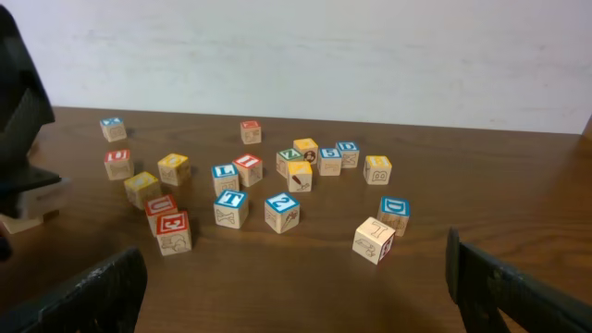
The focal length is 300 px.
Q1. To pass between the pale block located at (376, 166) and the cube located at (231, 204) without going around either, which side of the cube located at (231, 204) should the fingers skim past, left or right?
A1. Right

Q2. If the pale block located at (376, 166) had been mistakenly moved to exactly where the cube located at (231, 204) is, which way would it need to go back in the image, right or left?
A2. Right

